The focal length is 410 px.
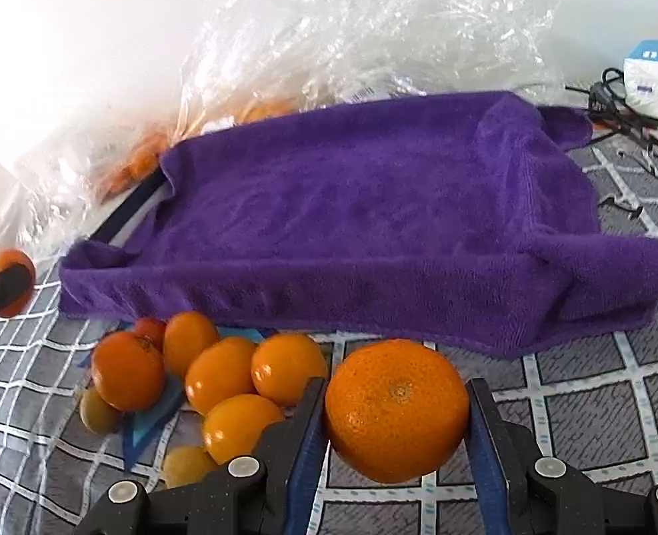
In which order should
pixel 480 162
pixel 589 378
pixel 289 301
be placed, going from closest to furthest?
1. pixel 589 378
2. pixel 289 301
3. pixel 480 162

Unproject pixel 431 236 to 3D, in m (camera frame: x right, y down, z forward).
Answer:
(0.056, -0.017, 0.222)

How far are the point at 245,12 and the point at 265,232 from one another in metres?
0.272

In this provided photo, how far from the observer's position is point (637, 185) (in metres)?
0.203

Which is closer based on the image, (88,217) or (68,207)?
(88,217)

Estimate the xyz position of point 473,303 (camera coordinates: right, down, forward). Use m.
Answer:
(0.057, 0.014, 0.155)

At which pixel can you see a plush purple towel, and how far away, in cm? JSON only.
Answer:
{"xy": [376, 211], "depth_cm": 25.6}

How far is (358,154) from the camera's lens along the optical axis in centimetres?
32.6

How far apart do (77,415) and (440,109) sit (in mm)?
338

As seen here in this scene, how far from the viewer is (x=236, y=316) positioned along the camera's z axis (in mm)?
214

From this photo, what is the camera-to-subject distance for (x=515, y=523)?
58 millimetres

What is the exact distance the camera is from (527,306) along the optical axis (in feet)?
0.471

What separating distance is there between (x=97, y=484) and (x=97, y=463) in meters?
0.013

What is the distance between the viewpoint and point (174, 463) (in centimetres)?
14.5

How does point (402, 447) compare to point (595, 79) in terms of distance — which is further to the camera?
point (595, 79)

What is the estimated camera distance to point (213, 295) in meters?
0.212

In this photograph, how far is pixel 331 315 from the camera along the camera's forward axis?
19.1 cm

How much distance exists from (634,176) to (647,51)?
0.184 meters
